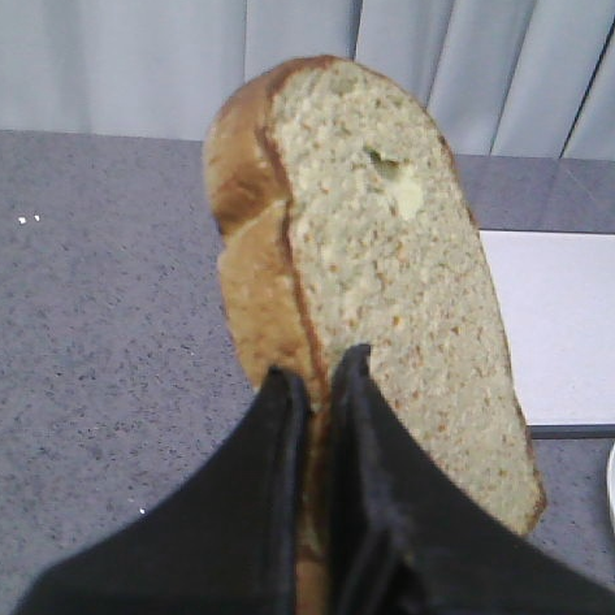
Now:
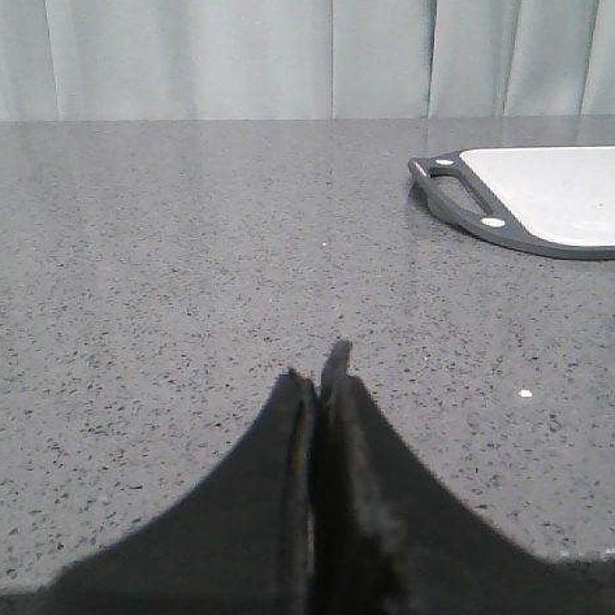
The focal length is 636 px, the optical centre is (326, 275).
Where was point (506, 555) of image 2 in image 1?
on the gripper
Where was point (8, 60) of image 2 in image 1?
out of view
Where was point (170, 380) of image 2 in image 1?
out of view
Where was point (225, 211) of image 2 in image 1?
[111, 331]
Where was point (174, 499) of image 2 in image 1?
out of view
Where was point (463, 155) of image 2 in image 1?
hidden
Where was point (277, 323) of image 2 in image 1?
hidden
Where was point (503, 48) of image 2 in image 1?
[422, 85]
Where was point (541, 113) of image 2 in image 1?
[453, 148]
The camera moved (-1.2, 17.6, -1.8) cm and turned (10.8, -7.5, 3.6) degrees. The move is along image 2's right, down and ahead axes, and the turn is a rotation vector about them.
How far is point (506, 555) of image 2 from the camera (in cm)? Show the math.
Match in image 1: it moves with the camera, so can't triangulate
Depth ≈ 6.4 cm
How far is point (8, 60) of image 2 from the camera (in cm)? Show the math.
Match in image 1: out of view, so can't triangulate
Depth ≈ 70.7 cm
